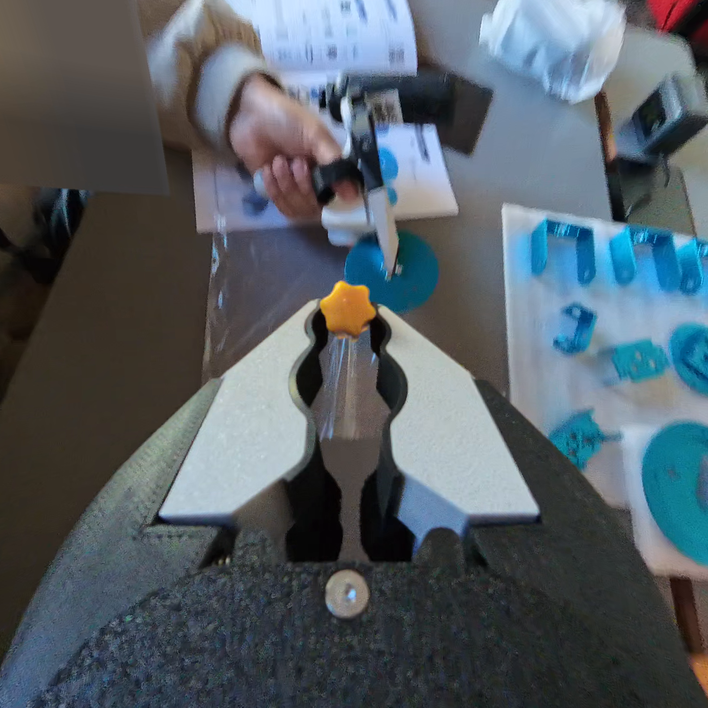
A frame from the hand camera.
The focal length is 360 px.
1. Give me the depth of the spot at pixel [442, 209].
Depth: 16.2 in.
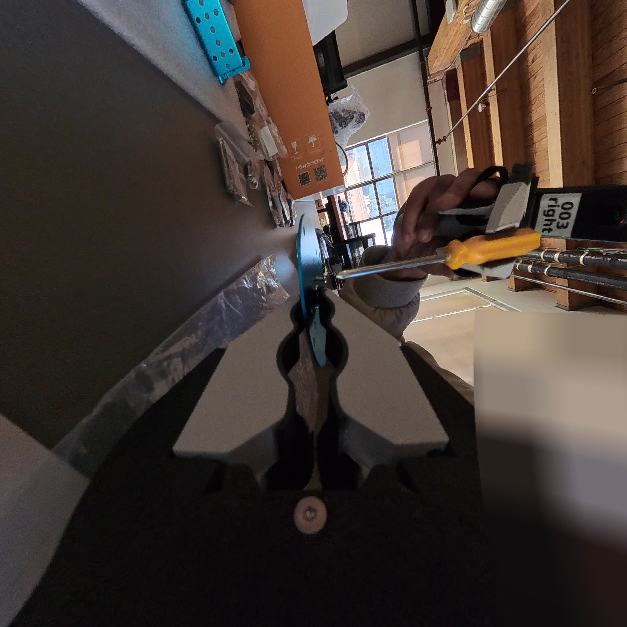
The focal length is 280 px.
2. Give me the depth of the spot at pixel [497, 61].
Depth: 149.4 in.
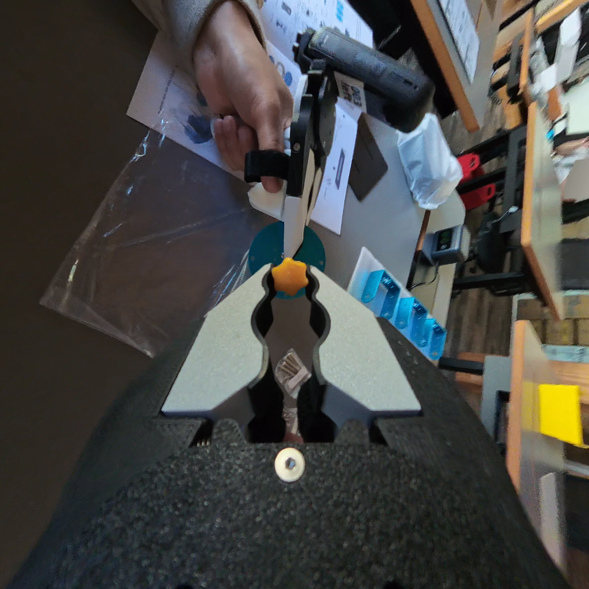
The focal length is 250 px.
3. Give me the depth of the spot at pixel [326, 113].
Depth: 8.6 in.
